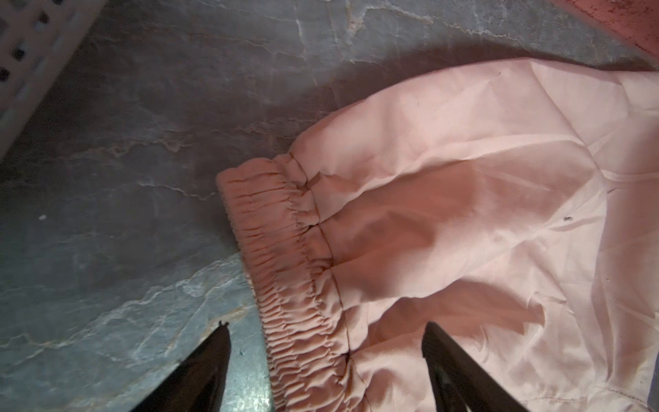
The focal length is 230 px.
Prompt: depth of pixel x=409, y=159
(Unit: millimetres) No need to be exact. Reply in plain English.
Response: Pixel x=409, y=159 lies at roughly 141 millimeters from the camera.

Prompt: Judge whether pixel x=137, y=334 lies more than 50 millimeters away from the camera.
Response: yep

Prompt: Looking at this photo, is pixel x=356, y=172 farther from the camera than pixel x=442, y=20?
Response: nope

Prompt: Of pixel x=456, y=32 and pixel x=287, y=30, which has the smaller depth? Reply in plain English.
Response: Of the two, pixel x=456, y=32 and pixel x=287, y=30, the one nearest the camera is pixel x=287, y=30.

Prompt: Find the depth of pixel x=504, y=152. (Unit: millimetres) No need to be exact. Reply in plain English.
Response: The camera sees pixel x=504, y=152 at a depth of 167 millimeters.

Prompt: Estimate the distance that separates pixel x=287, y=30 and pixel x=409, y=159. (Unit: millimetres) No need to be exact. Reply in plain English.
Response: Pixel x=287, y=30 and pixel x=409, y=159 are 104 millimeters apart.

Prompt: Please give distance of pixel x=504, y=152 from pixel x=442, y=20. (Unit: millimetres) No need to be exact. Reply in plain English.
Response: The actual distance between pixel x=504, y=152 and pixel x=442, y=20 is close to 108 millimeters.

